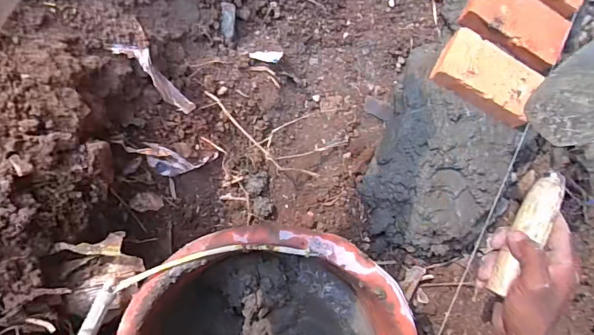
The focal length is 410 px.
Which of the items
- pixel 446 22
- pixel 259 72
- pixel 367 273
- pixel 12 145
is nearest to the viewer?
pixel 12 145

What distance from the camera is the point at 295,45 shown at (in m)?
0.59

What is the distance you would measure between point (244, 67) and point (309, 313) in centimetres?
32.3

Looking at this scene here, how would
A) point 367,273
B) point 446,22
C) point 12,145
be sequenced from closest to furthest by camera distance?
point 12,145 < point 367,273 < point 446,22

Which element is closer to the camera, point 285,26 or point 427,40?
point 285,26

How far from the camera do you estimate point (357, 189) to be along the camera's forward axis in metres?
0.60

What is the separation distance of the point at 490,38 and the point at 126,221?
0.56 metres

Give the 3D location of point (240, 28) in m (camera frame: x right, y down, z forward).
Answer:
(-0.074, -0.183, 0.551)

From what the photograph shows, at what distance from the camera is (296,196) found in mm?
600

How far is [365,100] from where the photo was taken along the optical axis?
0.61 metres

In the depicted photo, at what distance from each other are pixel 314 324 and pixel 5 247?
0.32 meters

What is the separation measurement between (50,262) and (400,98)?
0.48 m

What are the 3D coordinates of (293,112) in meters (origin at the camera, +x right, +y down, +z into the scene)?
(-0.004, -0.079, 0.597)

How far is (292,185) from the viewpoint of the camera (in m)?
0.60

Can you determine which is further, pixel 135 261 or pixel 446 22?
pixel 446 22

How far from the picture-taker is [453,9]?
62.3 centimetres

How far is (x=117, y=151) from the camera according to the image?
0.46 m

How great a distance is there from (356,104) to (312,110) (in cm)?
6.6

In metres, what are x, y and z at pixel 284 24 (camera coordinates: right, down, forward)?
(-0.016, -0.196, 0.570)

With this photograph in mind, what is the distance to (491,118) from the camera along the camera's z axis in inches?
22.78

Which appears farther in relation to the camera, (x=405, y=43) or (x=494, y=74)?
(x=405, y=43)

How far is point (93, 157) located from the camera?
0.39m

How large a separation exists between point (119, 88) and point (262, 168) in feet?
0.69
